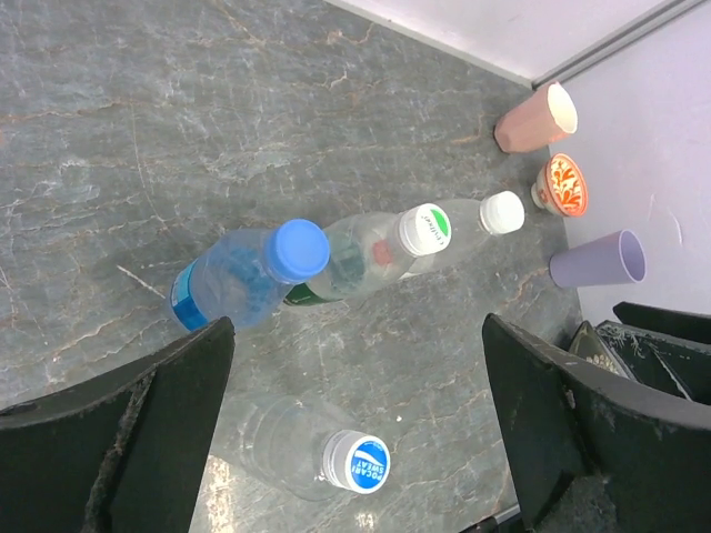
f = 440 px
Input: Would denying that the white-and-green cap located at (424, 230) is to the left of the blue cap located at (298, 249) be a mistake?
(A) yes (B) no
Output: B
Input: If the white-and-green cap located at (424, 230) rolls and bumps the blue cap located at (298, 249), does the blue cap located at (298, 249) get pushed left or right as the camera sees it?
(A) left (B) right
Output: A
